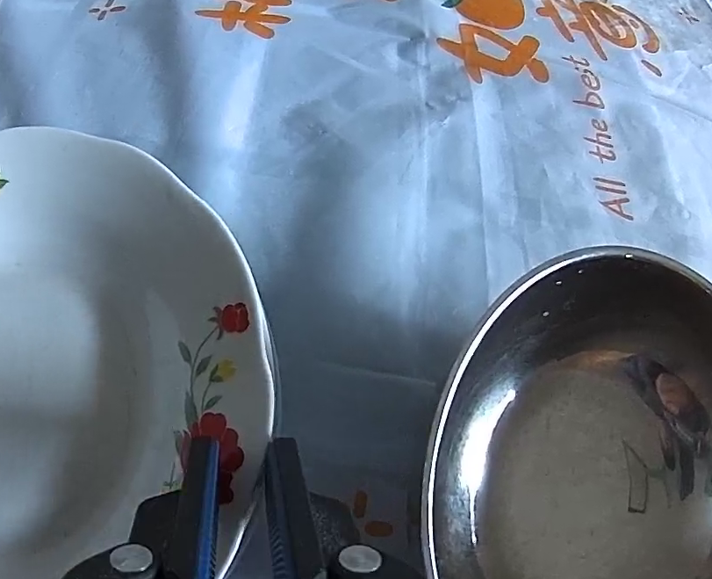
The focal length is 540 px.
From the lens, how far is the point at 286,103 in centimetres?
22.5

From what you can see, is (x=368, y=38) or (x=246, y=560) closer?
(x=246, y=560)

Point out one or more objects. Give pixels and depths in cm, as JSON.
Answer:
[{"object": "steel bowl", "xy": [616, 437], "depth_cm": 15.4}, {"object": "plate", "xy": [19, 368], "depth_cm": 14.9}, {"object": "pale cloth", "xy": [317, 130], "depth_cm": 22.1}]

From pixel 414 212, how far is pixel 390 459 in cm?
9.4

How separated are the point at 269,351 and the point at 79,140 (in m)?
0.095

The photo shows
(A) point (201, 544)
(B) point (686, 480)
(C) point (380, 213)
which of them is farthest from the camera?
(C) point (380, 213)

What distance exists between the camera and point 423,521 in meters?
0.107

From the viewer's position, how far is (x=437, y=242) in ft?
0.673

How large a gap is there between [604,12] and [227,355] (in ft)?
1.065

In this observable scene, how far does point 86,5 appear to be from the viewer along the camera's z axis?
0.248 meters

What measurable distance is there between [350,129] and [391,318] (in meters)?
0.085

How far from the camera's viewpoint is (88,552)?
0.128 m

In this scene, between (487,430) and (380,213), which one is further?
(380,213)

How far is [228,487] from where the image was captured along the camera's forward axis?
119 mm

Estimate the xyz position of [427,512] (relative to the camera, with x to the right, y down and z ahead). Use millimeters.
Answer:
(17, 47, 108)

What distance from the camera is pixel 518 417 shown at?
152 millimetres

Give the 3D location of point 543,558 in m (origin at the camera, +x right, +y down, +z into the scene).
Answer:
(0.062, 0.080, 0.146)

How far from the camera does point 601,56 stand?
0.894 feet
